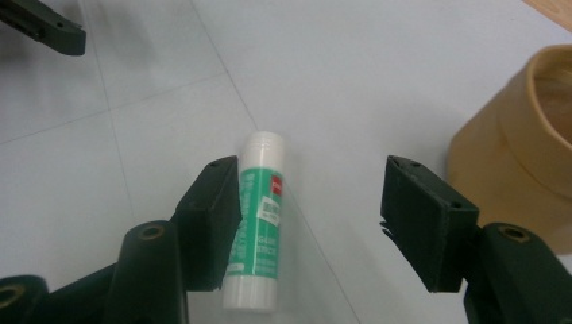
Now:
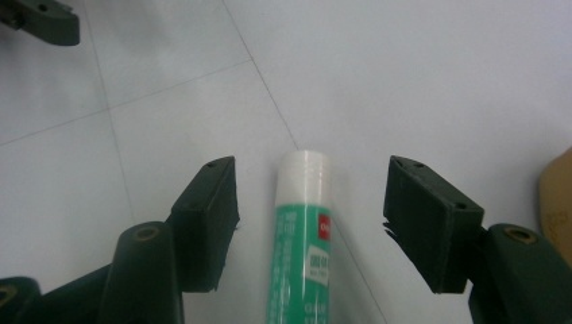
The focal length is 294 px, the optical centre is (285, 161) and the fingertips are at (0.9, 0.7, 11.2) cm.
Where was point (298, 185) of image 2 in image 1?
[256, 155]
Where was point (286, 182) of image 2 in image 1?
[248, 155]
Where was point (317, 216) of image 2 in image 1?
[271, 178]
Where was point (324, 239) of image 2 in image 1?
[276, 194]
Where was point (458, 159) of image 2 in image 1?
[387, 141]
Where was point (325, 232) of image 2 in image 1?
[278, 190]
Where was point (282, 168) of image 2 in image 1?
[246, 145]
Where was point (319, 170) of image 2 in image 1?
[274, 145]
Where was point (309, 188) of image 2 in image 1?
[265, 157]
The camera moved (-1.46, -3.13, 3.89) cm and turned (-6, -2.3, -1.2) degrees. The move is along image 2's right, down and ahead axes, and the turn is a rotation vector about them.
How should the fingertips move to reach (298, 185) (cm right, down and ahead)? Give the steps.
Match in image 1: (256, 155)
Lens distortion: small
Without the rotation = (256, 155) rotated by (6, 2.3, 1.2) degrees = (268, 124)
Shift in y = 124 - 185 = -61 px
Pixels from centre = 124 - 161 = -37 px
Depth = (focal length × move down - pixels from centre × move ahead) / shift = (294 × (-3.13) - (-37) × 3.89) / (-61) = (-920.22 - (-143.93)) / (-61) = -776.29 / (-61) = 12.7 cm
Right of the camera = (x - centre x) × depth / focal length = (298 - 285) × 12.7 / 294 = 0.6 cm
Down from the camera = (y - centre y) × depth / focal length = (185 - 161) × 12.7 / 294 = 1.0 cm
From the fingertips = (right, down, depth) - fingertips = (0.6, 1.0, 12.7) - (0.9, 0.7, 11.2) = (-0.3, 0.3, 1.5) cm
Between the fingers? maybe
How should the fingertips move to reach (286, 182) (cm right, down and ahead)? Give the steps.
Match in image 1: (248, 155)
Lens distortion: small
Without the rotation = (248, 155) rotated by (6, 2.3, 1.2) degrees = (260, 123)
Shift in y = 123 - 182 = -59 px
Pixels from centre = 123 - 161 = -38 px
Depth = (focal length × move down - pixels from centre × move ahead) / shift = (294 × (-3.13) - (-38) × 3.89) / (-59) = (-920.22 - (-147.82)) / (-59) = -772.4 / (-59) = 13.1 cm
Right of the camera = (x - centre x) × depth / focal length = (286 - 285) × 13.1 / 294 = 0.0 cm
Down from the camera = (y - centre y) × depth / focal length = (182 - 161) × 13.1 / 294 = 0.9 cm
From the fingertips = (right, down, depth) - fingertips = (0.0, 0.9, 13.1) - (0.9, 0.7, 11.2) = (-0.9, 0.2, 1.9) cm
Between the fingers? no
